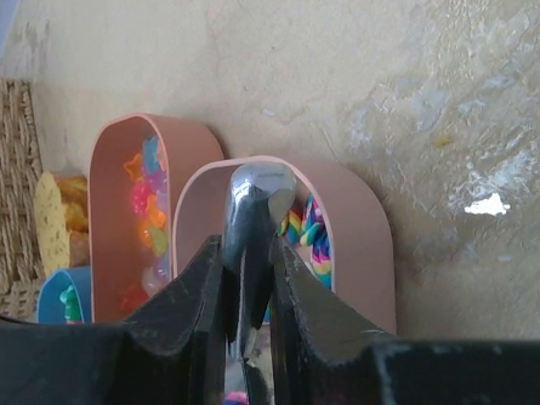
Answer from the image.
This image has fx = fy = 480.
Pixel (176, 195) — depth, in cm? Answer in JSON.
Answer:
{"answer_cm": 24.3}
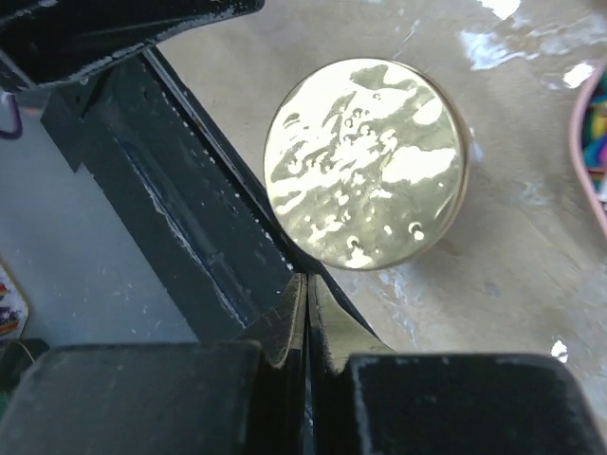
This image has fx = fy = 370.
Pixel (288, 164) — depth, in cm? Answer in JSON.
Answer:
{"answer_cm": 15.3}
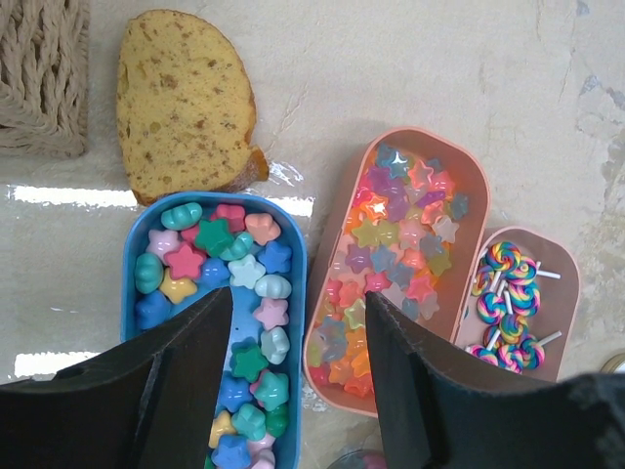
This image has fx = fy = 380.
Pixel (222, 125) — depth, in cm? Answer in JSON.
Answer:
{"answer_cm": 23.5}
